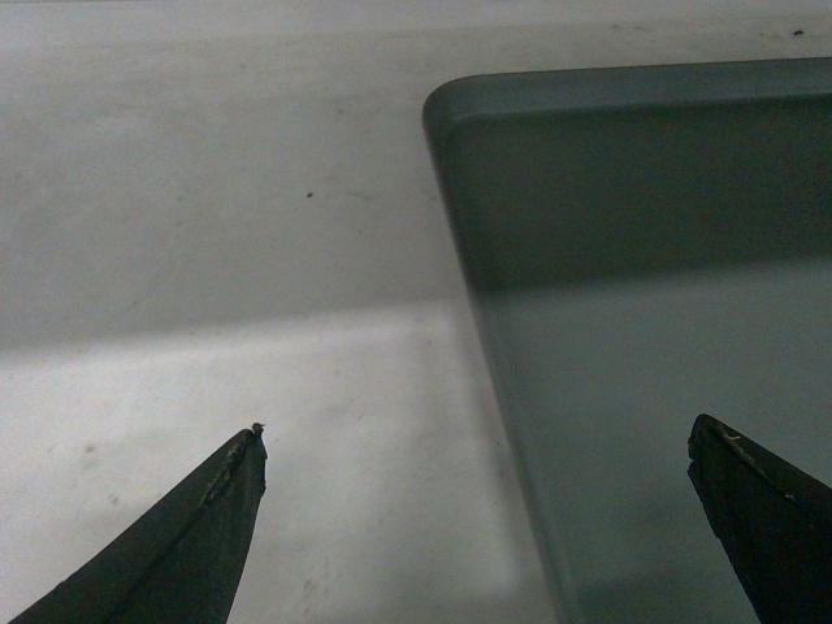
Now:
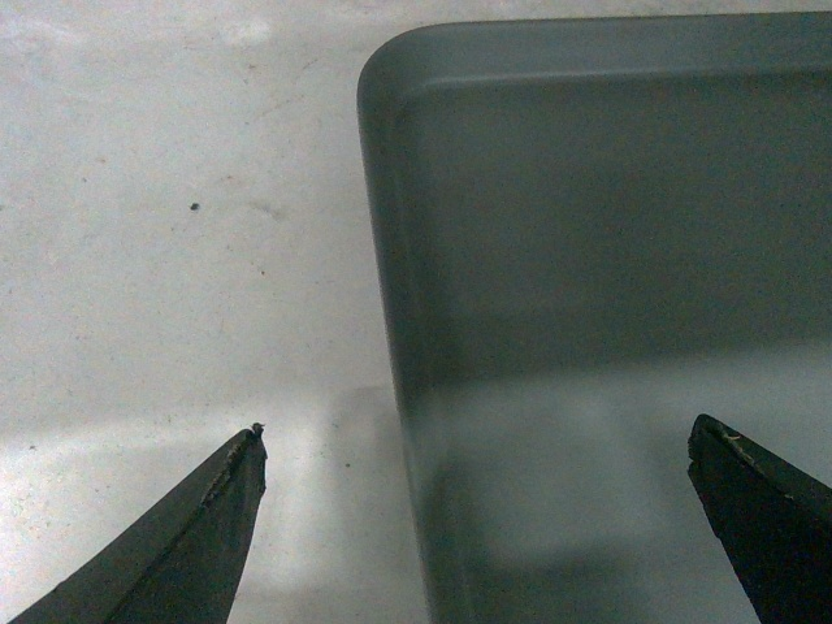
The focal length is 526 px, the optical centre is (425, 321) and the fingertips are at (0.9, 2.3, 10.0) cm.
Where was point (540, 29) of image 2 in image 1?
[540, 78]
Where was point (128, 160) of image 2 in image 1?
[260, 169]
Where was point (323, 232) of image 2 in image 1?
[401, 208]
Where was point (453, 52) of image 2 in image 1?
[481, 95]
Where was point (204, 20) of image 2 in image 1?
[305, 84]
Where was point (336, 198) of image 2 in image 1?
[408, 188]
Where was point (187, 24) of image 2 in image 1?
[293, 86]
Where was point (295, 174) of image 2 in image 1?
[378, 175]
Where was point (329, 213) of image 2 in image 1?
[404, 198]
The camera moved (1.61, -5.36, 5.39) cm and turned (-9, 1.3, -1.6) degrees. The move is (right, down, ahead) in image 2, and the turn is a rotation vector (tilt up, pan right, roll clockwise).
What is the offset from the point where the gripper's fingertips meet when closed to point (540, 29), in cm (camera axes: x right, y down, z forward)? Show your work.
In image 1: (540, 78)
Lens distortion: small
Corrected for the turn = (540, 78) rotated by (9, -1.3, 1.6) degrees = (546, -26)
Parallax in y = -26 - 29 = -55 px
Pixels from centre = -26 - 321 = -347 px
Depth = (focal length × move down - pixels from centre × move ahead) / parallax = (526 × (-5.36) - (-347) × 5.39) / (-55) = (-2819.36 - (-1870.33)) / (-55) = -949.03 / (-55) = 17.3 cm
Right of the camera = (x - centre x) × depth / focal length = (540 - 425) × 17.3 / 526 = 3.8 cm
Down from the camera = (y - centre y) × depth / focal length = (29 - 321) × 17.3 / 526 = -9.6 cm
Offset = (right, down, depth) - fingertips = (3.8, -9.6, 17.3) - (0.9, 2.3, 10.0) = (2.9, -11.9, 7.3) cm
Between the fingers? no
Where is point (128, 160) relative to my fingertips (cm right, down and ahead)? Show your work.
In image 1: (260, 169)
Lens distortion: small
Corrected for the turn = (260, 169) rotated by (9, -1.3, 1.6) degrees = (242, 68)
Parallax in x = 242 - 128 = 114 px
Pixels from centre = 242 - 425 = -183 px
Depth = (focal length × move right - pixels from centre × move ahead) / parallax = (526 × 1.61 - (-183) × 5.39) / 114 = (846.86 - (-986.37)) / 114 = 1833.23 / 114 = 16.1 cm
Right of the camera = (x - centre x) × depth / focal length = (128 - 425) × 16.1 / 526 = -9.1 cm
Down from the camera = (y - centre y) × depth / focal length = (160 - 321) × 16.1 / 526 = -4.9 cm
Offset = (right, down, depth) - fingertips = (-9.1, -4.9, 16.1) - (0.9, 2.3, 10.0) = (-10.0, -7.2, 6.1) cm
Between the fingers? no
